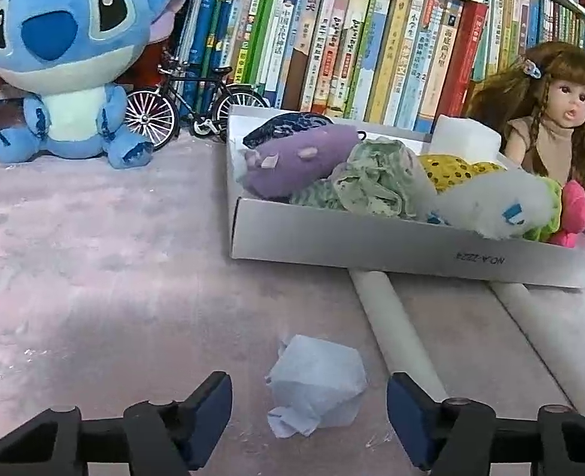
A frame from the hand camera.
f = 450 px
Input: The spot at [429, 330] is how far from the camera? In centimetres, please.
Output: 23.8 centimetres
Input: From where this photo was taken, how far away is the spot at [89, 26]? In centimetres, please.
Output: 28.6 centimetres
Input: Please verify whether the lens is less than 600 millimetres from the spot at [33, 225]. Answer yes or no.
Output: yes
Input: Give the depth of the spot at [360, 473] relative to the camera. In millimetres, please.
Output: 153 millimetres
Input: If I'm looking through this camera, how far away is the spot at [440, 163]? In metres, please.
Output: 0.368 metres
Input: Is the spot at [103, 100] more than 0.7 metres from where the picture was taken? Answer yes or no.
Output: no
